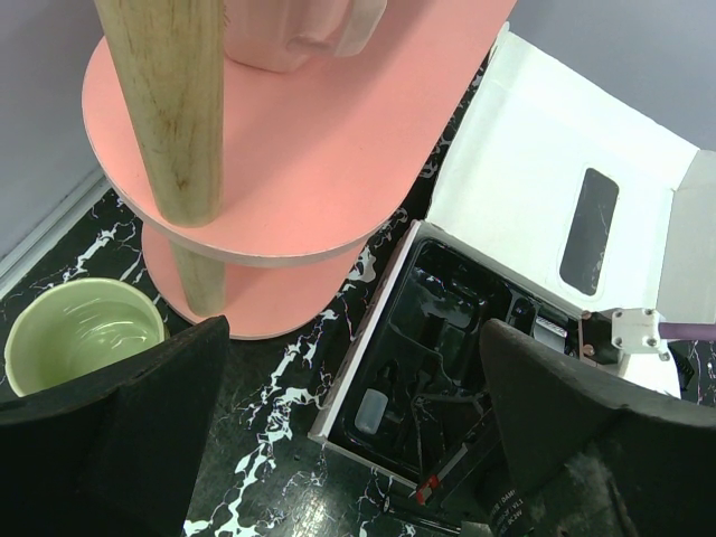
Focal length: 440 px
From the hand's current position, the pale green cup at (79, 335) is to the left.
The along-axis distance from the fingertips to the pale green cup at (79, 335) works out to 92 millimetres.
